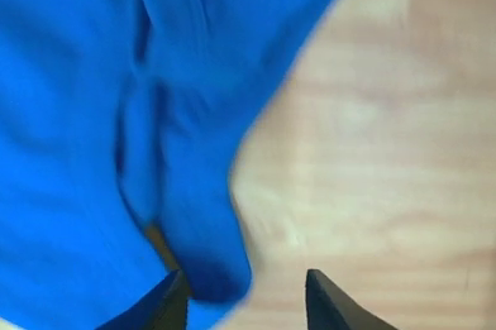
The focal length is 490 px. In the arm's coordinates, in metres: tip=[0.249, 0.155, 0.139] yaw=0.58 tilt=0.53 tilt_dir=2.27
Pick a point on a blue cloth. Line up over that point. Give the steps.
Blue cloth: at (66, 73)
Spot straight below the gripper: (264, 177)
Gap right in the picture ≈ -0.099 m
Gap up in the picture ≈ 0.054 m
Picture right, in the arm's axes = (cos(yaw), sin(yaw)) = (cos(0.58), sin(0.58)) = (0.836, 0.548)
Picture up, in the arm's axes = (-sin(yaw), cos(yaw)) = (-0.548, 0.836)
Move = gap right × picture right + gap up × picture up = -0.099 × (0.836, 0.548) + 0.054 × (-0.548, 0.836) = (-0.112, -0.009) m
Goal = tip + move = (0.249, 0.155) + (-0.112, -0.009) = (0.137, 0.146) m
Distance to move = √((-0.112)² + (-0.009)²) = 0.112 m
Lined up before the move (within 0.02 m)? 0.112 ≥ 0.02, so no
